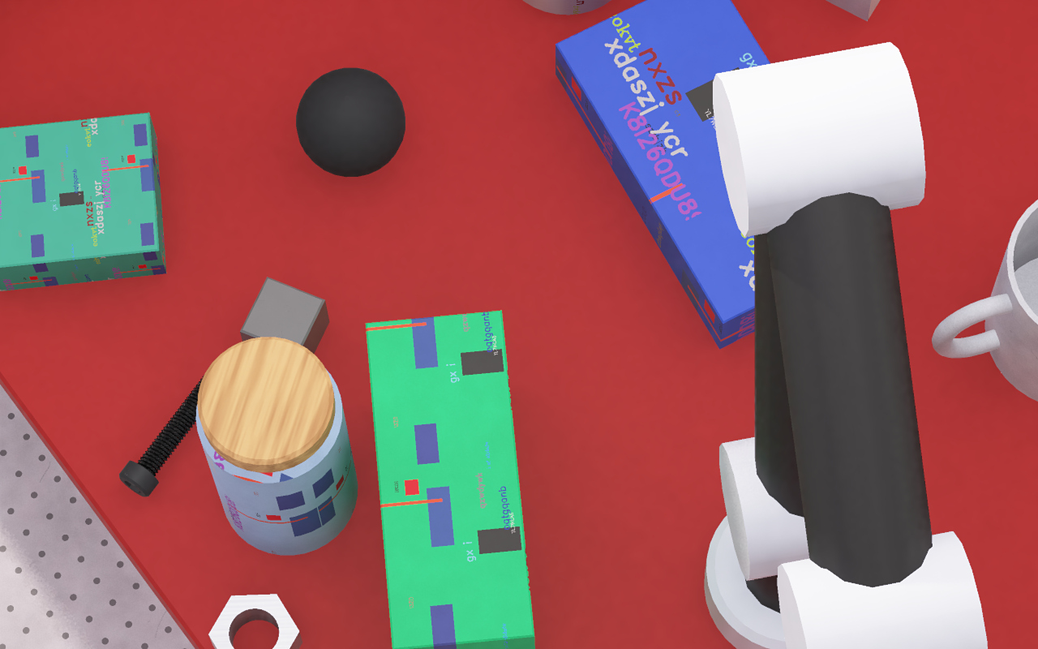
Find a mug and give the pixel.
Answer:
(1004, 313)

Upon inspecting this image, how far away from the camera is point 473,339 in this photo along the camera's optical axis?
1.464 meters

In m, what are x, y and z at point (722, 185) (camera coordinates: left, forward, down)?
(-0.104, 1.567, -0.071)

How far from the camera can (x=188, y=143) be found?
1.622 metres

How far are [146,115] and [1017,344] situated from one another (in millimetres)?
460

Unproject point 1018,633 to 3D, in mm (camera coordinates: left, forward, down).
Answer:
(-246, 1517, 153)

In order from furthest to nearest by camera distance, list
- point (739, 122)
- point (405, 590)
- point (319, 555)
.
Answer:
point (319, 555)
point (405, 590)
point (739, 122)

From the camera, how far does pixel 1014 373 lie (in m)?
1.552

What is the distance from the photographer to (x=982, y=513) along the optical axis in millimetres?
1540

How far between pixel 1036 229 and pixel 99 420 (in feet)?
1.586

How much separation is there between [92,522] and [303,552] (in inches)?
35.37

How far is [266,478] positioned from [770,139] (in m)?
0.372

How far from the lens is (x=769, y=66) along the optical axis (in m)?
1.180

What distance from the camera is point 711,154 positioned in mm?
1574

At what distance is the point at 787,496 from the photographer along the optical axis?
1354 mm

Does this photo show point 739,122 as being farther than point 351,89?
No

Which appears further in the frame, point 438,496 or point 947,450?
point 947,450

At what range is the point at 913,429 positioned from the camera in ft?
3.889

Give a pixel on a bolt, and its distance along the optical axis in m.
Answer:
(160,448), 1.545 m
